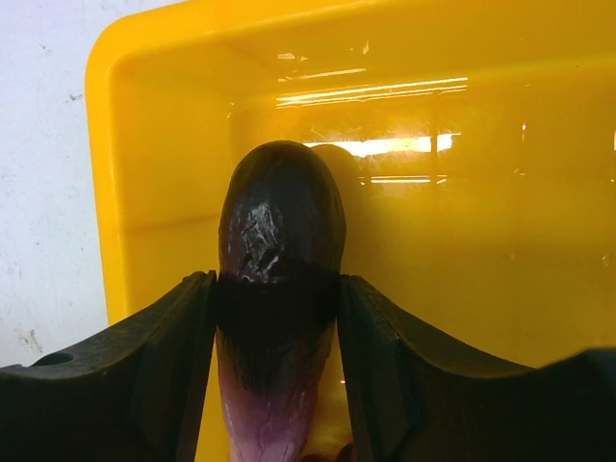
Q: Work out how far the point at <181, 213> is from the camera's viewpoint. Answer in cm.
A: ~14.6 centimetres
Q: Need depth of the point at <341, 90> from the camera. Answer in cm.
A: ~15.3 centimetres
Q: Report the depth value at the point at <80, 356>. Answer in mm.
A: ~71 millimetres
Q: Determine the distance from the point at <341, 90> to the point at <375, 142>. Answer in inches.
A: ~0.9 inches
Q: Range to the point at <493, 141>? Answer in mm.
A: ~140 millimetres
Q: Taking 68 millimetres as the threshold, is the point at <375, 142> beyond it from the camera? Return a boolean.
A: true
